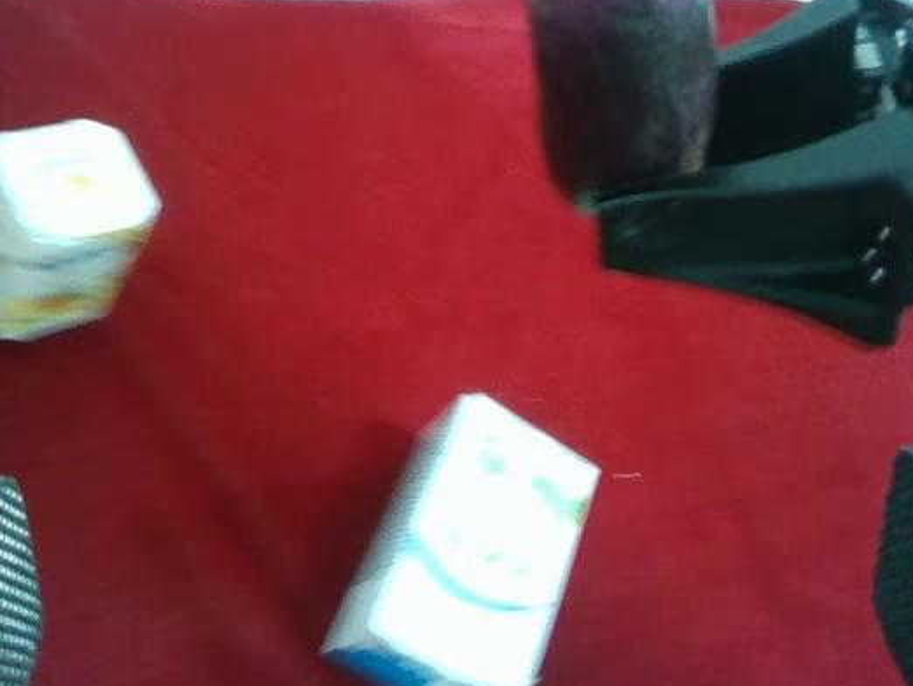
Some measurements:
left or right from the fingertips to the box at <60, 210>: Left
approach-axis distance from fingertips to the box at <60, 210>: 25.2 centimetres
